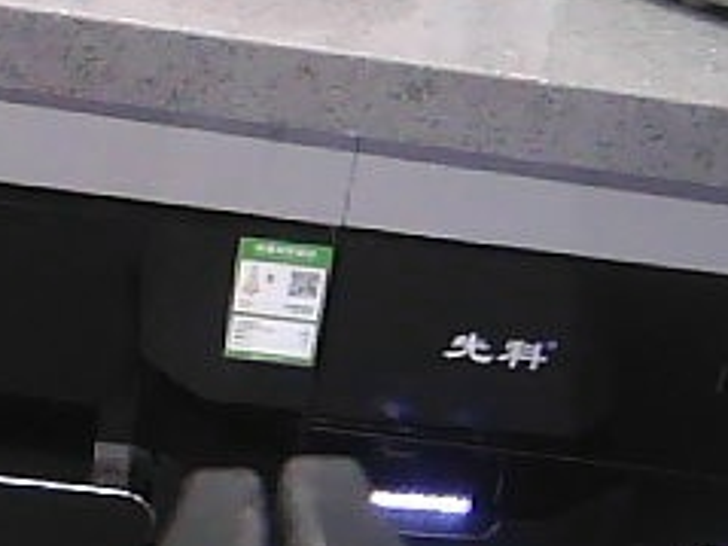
Q: Can you estimate how wide the green-and-white sticker at column 278, row 273 actually is?
A: 4.2 centimetres.
Q: Range to the green-and-white sticker at column 278, row 273?
A: 71.4 centimetres.
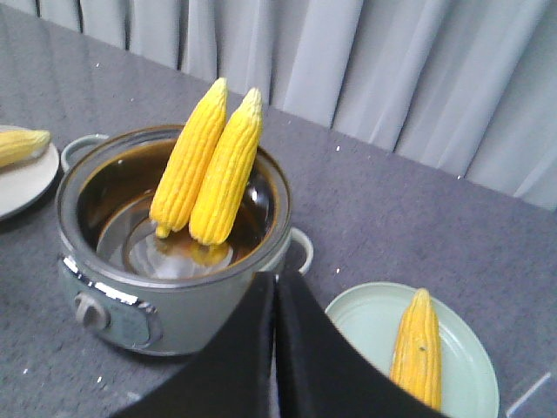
Q: Can you estimate how wide the corn at column 177, row 192 actually is?
A: 4.0 centimetres.
Q: Range to the corn at column 177, row 192?
A: 47.7 centimetres.
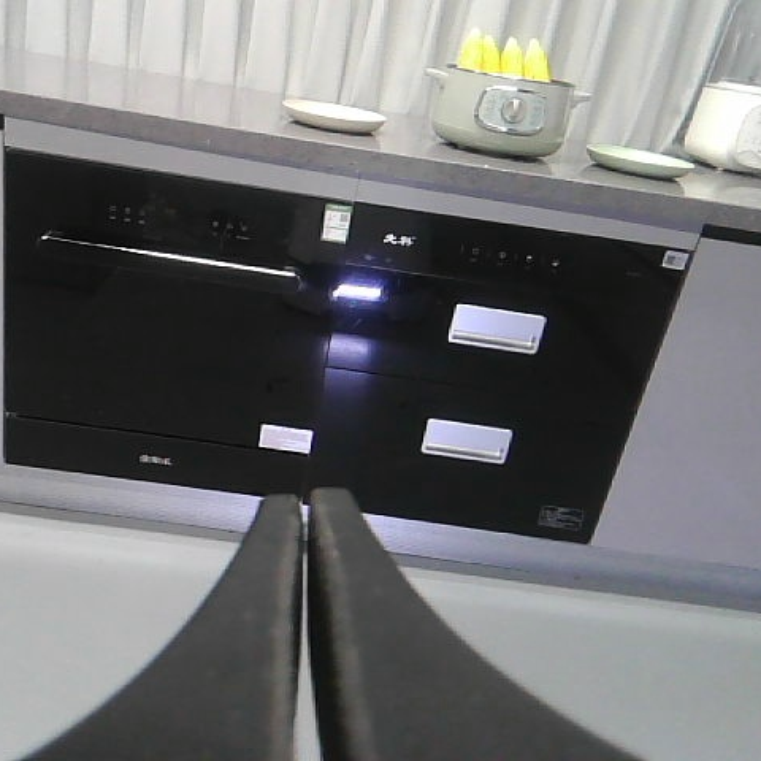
Q: Can you estimate how wide the pot at column 508, row 114 actually is?
A: 12.4 centimetres.
Q: Range to the white blender at column 752, row 111?
A: 161.4 centimetres.
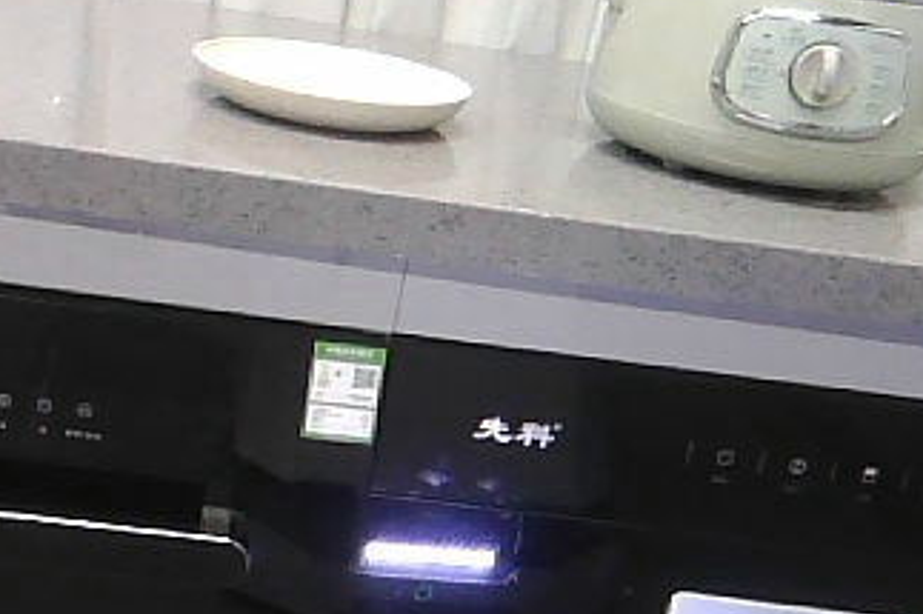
Q: Range to the green-and-white sticker at column 344, row 369?
A: 87.2 centimetres.
